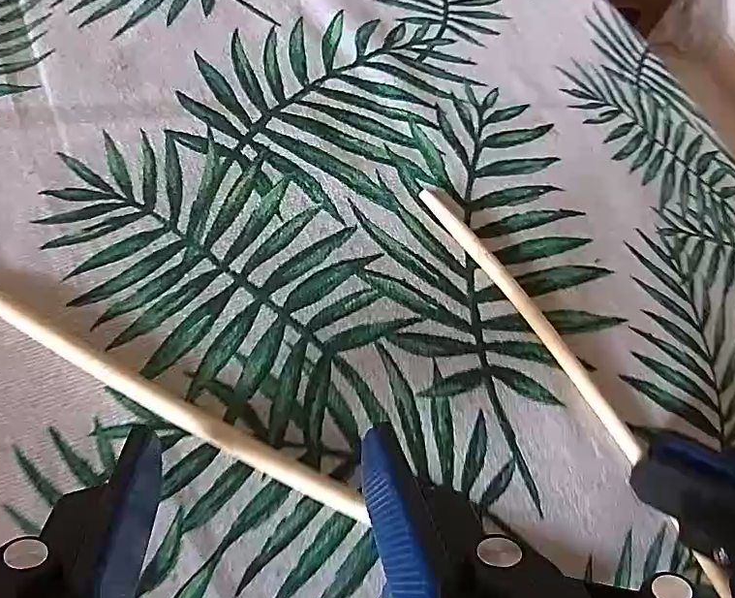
If I'm looking through this camera, how far away is the surface at [237, 134], in millimetres? Just the number. 177
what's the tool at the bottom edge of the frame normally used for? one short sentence It's used for gripping and holding objects.
How far does the surface at [527, 330] lie from the point of view of this shot, in millimetres? Just the number. 175
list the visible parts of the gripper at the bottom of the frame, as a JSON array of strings ["blue jaw pads", "black jaw bodies", "silver round pins"]
Given the point at [150, 397] and the leaf-print table at [168, 38], return the one farther from the camera. leaf-print table
does the camera sit more than 120 millimetres from the surface at [634, 168]
Write 1 for yes and 0 for no. 1
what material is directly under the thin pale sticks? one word Fabric
